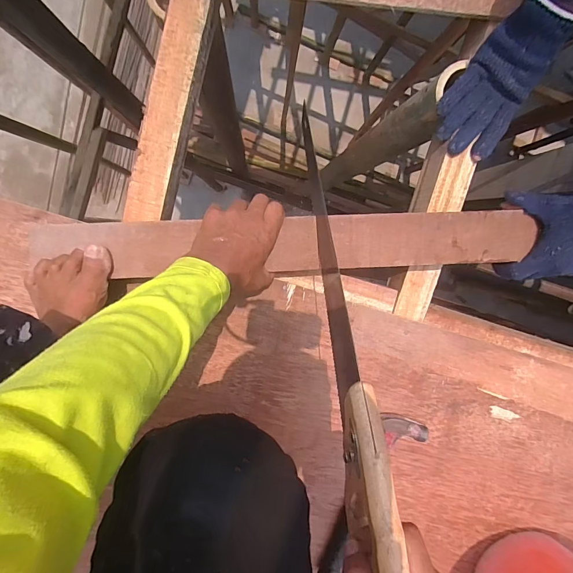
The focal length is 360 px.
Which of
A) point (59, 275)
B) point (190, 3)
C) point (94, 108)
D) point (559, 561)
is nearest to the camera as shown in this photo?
point (59, 275)

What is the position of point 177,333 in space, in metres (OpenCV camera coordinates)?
(-0.092, 0.040, 0.306)

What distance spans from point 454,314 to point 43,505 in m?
0.521

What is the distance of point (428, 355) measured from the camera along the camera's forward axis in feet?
1.738

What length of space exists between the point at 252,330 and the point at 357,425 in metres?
0.249

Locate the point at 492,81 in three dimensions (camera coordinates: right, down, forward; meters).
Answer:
(0.259, -0.257, 0.455)

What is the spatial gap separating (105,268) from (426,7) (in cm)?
51.6

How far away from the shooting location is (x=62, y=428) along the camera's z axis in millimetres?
197

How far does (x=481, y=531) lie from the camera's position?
1.891 ft

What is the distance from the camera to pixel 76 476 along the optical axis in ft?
0.630

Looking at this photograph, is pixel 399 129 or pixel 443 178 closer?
pixel 443 178

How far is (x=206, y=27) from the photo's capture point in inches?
18.68

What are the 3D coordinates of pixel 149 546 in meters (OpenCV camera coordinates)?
(-0.090, 0.169, 0.236)

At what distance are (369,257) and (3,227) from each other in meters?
0.466

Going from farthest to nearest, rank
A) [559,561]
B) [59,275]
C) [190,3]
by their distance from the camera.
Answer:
[559,561] → [190,3] → [59,275]

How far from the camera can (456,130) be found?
0.483m

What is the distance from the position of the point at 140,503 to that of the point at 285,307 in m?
0.301

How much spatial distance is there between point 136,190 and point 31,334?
0.775ft

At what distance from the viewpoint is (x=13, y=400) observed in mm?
187

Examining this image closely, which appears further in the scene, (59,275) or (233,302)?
(233,302)

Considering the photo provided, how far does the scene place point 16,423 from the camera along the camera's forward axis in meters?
0.176

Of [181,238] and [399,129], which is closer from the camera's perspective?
[181,238]

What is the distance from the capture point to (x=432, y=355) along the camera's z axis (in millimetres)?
531
